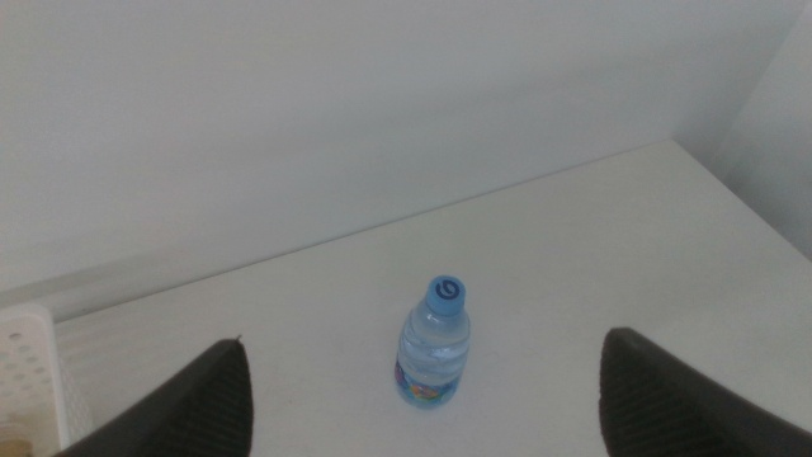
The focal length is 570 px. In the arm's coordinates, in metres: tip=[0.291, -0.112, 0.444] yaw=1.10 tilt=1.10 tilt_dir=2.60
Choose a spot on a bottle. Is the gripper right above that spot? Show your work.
Bottle: at (433, 342)
Going straight down, the gripper lands: below the picture
Gap right in the picture ~ 0.056 m
Gap up in the picture ~ 0.190 m
Picture right, in the arm's axes = (cos(yaw), sin(yaw)) = (cos(1.10), sin(1.10)) = (0.454, 0.891)
Picture up, in the arm's axes = (-sin(yaw), cos(yaw)) = (-0.891, 0.454)
Move = gap right * picture right + gap up * picture up = 0.056 * (0.454, 0.891) + 0.190 * (-0.891, 0.454) = (-0.144, 0.136) m
New position = tip + move = (0.291, -0.112) + (-0.144, 0.136) = (0.147, 0.024) m
Distance to move = sqrt((-0.144)**2 + 0.136**2) = 0.198 m
Lined up (within 0.02 m)? 0.198 >= 0.02, so no
